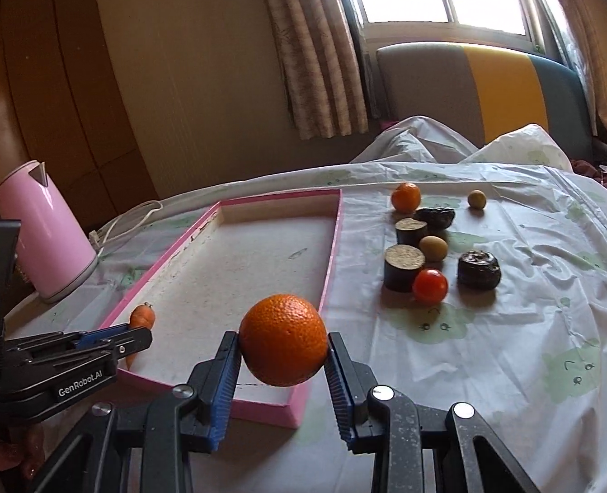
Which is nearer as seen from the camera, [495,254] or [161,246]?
[495,254]

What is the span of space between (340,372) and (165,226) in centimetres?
46.2

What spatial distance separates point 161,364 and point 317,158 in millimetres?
1229

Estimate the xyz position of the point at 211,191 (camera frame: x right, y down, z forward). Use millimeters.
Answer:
(-177, -109, 513)

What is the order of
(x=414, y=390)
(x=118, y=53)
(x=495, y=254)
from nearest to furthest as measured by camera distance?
(x=414, y=390) → (x=495, y=254) → (x=118, y=53)

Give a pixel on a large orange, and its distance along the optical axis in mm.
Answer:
(283, 340), 96 mm

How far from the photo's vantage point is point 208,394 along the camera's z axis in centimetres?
7.2

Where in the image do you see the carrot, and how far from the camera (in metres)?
(142,318), 0.188 metres

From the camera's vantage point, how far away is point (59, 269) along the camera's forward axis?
32.8 centimetres

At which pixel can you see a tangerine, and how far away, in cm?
[405,196], 32.5 cm

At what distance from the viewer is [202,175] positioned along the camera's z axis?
60.82 inches

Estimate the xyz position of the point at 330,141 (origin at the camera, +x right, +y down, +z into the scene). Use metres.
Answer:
(0.129, -0.486, 1.223)

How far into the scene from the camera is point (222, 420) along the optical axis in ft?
0.23

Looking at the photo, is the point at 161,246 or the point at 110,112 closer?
the point at 161,246

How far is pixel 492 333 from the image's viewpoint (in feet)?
0.52

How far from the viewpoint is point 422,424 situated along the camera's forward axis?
65 mm

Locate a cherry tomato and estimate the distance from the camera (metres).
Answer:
(430, 286), 0.192 metres

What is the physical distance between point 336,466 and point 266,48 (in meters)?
1.47

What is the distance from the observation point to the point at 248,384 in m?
0.17

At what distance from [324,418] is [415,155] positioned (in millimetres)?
636

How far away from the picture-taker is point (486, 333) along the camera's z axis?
0.16 meters
